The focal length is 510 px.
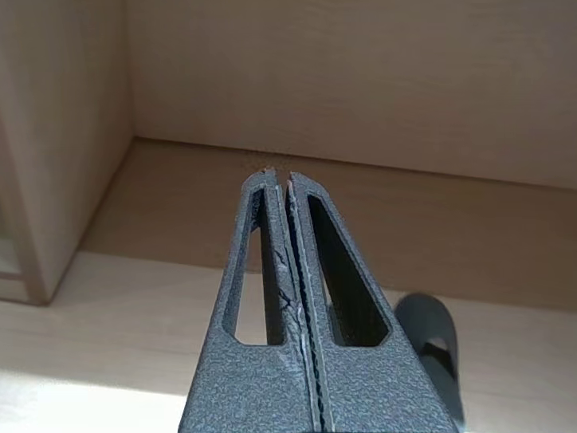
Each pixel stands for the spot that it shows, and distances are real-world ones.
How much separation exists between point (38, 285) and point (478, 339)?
76.0 cm

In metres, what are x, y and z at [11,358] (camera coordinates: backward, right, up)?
(-0.779, -0.440, -0.226)

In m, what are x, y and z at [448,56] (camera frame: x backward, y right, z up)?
(-1.080, 0.326, 0.331)

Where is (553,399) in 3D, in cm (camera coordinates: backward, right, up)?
(-85.8, 42.0, -29.2)

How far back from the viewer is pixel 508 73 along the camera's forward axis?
1.101 m

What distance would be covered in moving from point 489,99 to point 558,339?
509 mm

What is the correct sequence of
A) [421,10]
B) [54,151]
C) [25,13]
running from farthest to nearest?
[421,10] → [54,151] → [25,13]

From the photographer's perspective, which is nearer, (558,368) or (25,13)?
(25,13)

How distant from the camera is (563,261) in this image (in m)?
1.100

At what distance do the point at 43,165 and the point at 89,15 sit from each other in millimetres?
289

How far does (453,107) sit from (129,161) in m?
0.741

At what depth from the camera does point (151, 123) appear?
1221 millimetres

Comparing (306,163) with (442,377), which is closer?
(442,377)

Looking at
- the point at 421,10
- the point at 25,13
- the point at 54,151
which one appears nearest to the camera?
the point at 25,13

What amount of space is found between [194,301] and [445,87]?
2.280ft

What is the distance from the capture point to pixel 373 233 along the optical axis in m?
1.095

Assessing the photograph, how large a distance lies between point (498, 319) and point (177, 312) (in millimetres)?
580

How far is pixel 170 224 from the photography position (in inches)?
40.86

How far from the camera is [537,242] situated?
3.713 feet

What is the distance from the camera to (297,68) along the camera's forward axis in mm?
1112

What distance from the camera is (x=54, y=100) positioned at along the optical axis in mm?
764

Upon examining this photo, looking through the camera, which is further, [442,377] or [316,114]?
[316,114]

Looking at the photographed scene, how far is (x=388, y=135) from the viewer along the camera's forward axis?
121.4 centimetres
